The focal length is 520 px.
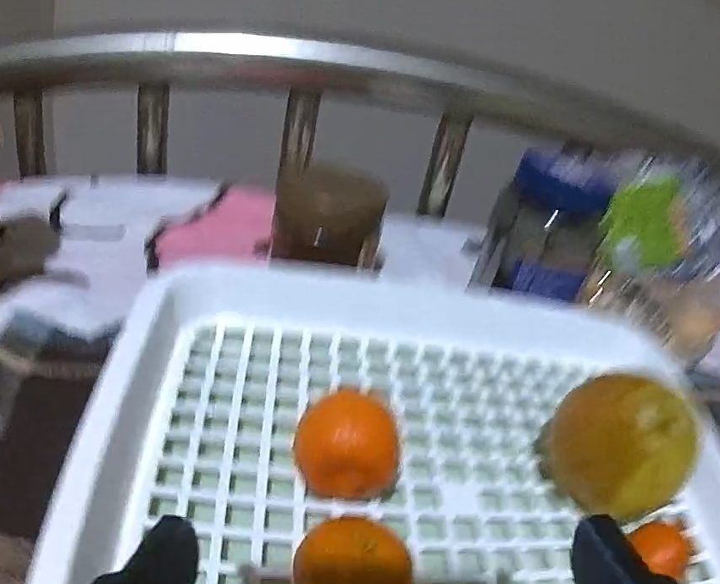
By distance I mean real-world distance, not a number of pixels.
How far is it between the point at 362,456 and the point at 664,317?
0.286 m

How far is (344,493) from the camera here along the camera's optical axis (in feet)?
0.618

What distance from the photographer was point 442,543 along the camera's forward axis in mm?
189

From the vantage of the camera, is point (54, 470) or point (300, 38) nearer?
point (54, 470)

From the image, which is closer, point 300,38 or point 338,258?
point 338,258

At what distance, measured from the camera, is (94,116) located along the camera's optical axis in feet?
4.500

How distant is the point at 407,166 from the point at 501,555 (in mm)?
1441

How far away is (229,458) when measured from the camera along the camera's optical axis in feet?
0.679

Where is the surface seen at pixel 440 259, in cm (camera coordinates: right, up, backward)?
(6.6, 2.7, -42.5)

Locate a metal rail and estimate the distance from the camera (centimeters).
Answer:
(221,48), 41.7 centimeters

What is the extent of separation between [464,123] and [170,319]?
0.344 meters

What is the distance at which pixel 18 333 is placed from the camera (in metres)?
0.243

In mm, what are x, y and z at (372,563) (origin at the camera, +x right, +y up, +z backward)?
(3, -84, -146)

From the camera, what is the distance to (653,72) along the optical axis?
1.387 metres

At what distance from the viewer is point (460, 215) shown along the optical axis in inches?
63.68

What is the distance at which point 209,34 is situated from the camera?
41.7cm

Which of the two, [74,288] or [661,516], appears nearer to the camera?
[661,516]

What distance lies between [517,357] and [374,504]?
0.474 ft

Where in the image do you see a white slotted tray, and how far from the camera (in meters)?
[85,463], 0.165 meters

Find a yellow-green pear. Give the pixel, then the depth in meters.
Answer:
(620, 443), 0.182 meters
